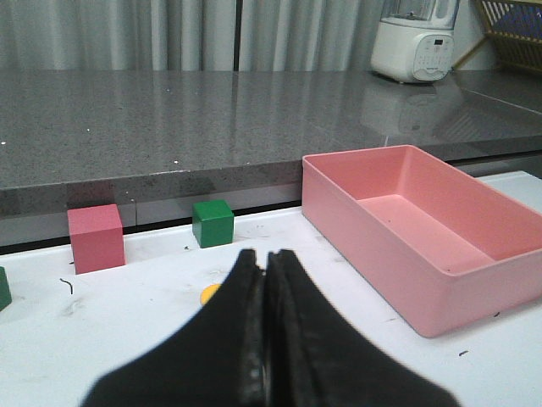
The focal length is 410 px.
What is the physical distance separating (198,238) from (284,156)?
0.644ft

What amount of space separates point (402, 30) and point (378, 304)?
944mm

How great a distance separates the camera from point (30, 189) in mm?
519

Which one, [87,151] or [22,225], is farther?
[87,151]

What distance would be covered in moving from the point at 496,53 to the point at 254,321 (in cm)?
194.5

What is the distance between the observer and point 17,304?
0.468m

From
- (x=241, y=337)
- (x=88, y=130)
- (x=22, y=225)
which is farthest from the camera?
(x=88, y=130)

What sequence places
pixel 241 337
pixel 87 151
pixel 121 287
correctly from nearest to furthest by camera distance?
pixel 241 337 → pixel 121 287 → pixel 87 151

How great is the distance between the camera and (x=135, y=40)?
1.105 meters

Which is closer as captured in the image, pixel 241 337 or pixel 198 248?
pixel 241 337

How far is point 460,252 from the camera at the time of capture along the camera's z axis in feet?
2.114

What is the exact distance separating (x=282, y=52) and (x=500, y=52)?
0.989 metres

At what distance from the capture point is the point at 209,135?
734 mm

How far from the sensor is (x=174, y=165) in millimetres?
608

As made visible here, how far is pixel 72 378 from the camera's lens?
394 mm

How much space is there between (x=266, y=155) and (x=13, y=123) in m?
0.422

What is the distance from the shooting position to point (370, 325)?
48.9cm

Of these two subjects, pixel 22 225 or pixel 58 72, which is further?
pixel 58 72

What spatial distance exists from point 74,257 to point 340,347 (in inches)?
19.96

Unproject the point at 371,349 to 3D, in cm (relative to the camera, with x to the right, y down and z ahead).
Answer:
(1.7, 2.8, 7.1)

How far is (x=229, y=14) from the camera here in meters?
1.142

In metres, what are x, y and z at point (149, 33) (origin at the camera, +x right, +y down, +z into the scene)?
(-0.322, -0.399, 1.103)

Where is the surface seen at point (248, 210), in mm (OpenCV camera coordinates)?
(-38, 43, 690)
